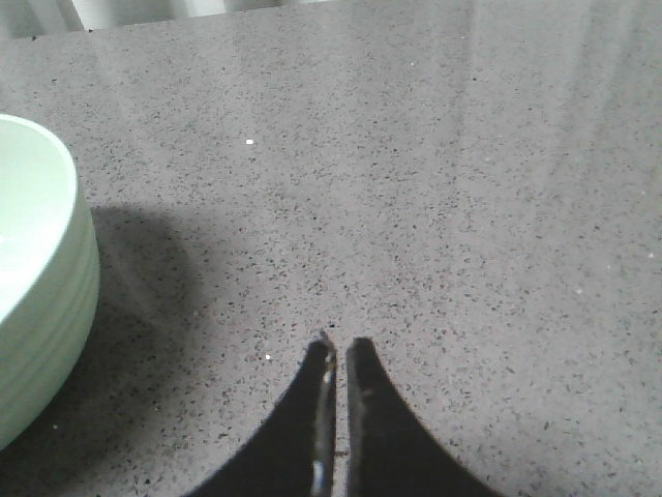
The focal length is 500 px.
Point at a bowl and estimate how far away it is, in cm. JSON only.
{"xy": [36, 300], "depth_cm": 17.8}
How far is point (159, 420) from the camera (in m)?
0.24
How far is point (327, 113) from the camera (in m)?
0.41
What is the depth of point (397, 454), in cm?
7.1
